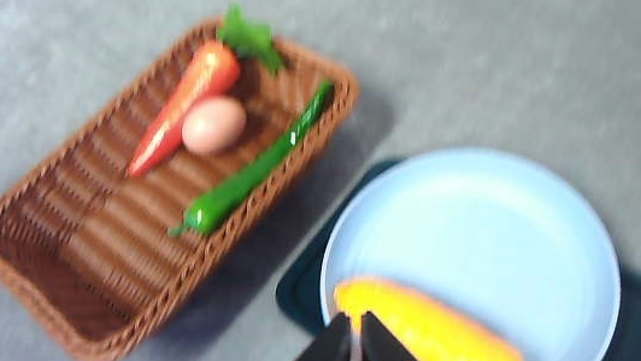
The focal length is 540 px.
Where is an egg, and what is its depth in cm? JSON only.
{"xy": [212, 124], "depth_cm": 47.2}
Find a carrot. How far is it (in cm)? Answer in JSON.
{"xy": [181, 108], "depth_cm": 48.5}
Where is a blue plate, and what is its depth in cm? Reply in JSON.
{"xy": [560, 225], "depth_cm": 39.5}
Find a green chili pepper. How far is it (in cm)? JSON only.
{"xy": [253, 175], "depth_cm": 44.4}
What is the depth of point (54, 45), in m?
0.66
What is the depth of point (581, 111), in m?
0.47
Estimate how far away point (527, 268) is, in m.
0.40
